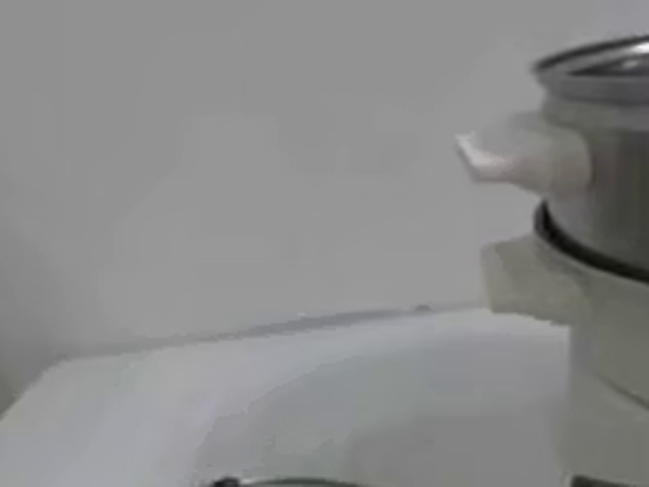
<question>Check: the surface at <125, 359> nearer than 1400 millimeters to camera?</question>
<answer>Yes</answer>
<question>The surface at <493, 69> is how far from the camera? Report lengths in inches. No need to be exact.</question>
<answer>Approximately 26 inches</answer>
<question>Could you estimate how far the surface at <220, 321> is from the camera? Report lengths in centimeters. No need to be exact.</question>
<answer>Approximately 73 centimeters</answer>
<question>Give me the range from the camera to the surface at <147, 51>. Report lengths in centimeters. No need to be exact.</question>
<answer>Approximately 67 centimeters</answer>
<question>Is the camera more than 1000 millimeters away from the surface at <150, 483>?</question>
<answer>No</answer>
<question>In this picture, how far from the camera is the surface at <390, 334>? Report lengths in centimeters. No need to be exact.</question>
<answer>Approximately 68 centimeters</answer>
